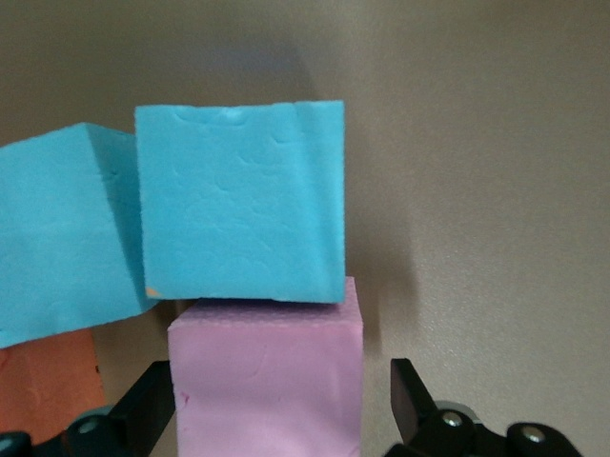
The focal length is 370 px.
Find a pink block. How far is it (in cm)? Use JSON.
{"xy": [268, 371], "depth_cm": 11.2}
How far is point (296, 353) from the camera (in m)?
0.111
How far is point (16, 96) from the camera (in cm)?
17.2
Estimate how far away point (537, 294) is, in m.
0.163
